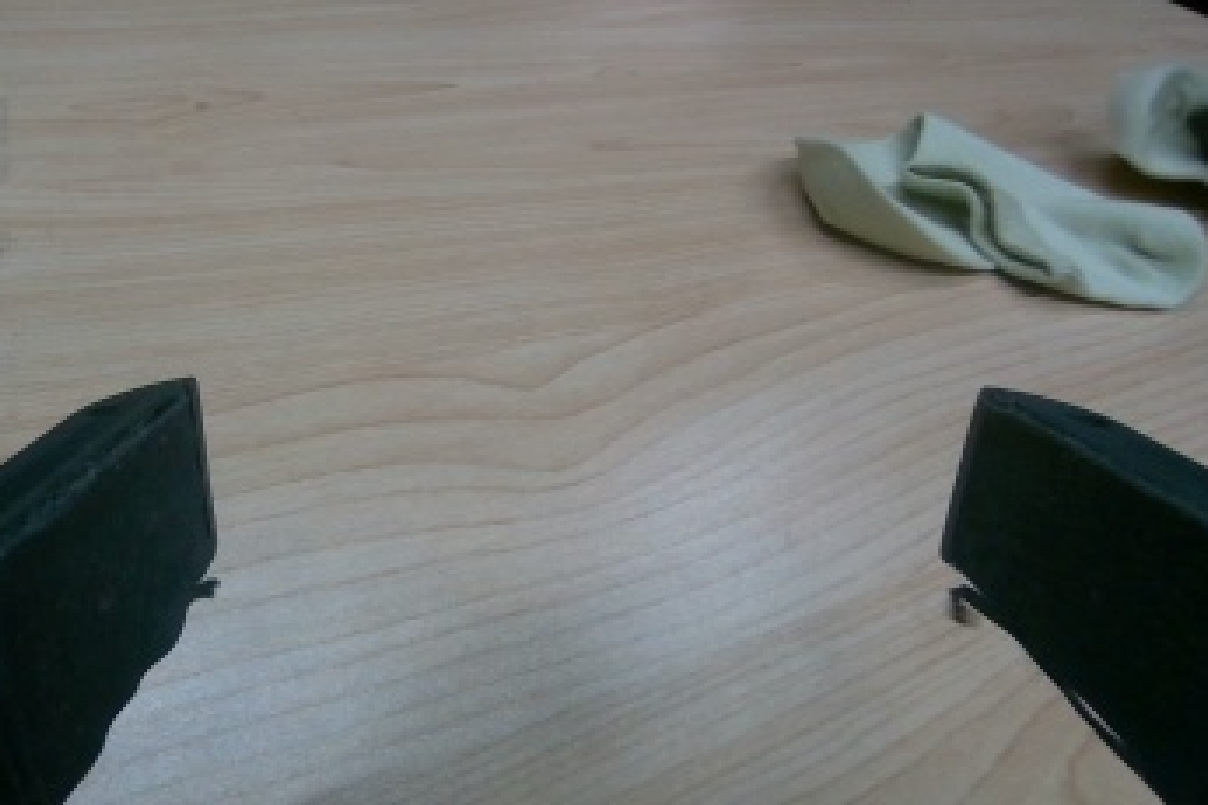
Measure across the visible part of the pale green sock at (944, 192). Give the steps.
Actual span: about 13.8 cm
Edges: (801, 145), (1203, 279)
Apparent span = sqrt((1203 - 801)^2 + (279 - 145)^2) = 424 px
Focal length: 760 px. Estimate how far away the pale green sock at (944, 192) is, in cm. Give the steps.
Depth = focal length * actual span / apparent span = 760 * 13.8 / 424 = 24.7 cm
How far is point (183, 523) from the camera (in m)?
0.081
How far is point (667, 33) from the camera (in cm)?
37.6
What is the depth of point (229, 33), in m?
0.314
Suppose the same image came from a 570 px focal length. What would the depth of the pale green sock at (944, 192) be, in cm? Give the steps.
Depth = focal length * actual span / apparent span = 570 * 13.8 / 424 = 18.6 cm
